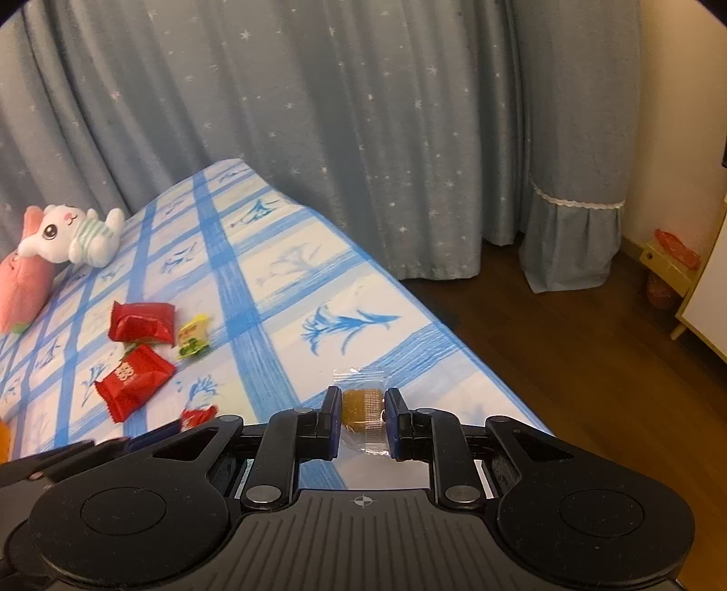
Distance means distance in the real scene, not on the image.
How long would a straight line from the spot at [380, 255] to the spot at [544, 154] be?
~66.0 cm.

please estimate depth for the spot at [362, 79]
~75.8 cm.

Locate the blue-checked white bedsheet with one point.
[291, 268]

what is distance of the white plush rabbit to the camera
~38.0 cm.

